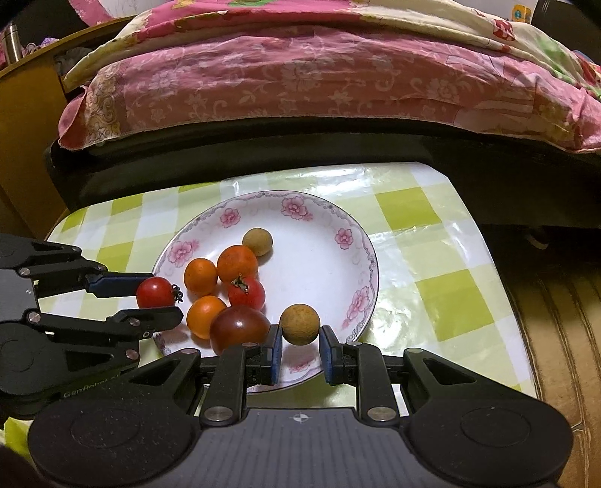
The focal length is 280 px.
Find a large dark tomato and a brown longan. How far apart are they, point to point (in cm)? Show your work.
Large dark tomato: at (238, 330), depth ≈ 16.5 cm
Brown longan: at (300, 324), depth ≈ 14.1 cm
Difference across the image ≈ 4.0 cm
Depth difference = 16.5 - 14.1 = 2.4 cm
Total distance = √(difference across the image² + depth difference²) = √(4.0² + 2.4²) = 4.7 cm
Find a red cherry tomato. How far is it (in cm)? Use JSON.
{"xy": [155, 292], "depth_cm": 17.6}
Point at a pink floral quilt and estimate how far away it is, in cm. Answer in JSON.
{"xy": [300, 75], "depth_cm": 24.9}
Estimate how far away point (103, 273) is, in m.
0.157
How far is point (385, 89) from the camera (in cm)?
25.6
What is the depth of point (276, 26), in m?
0.236
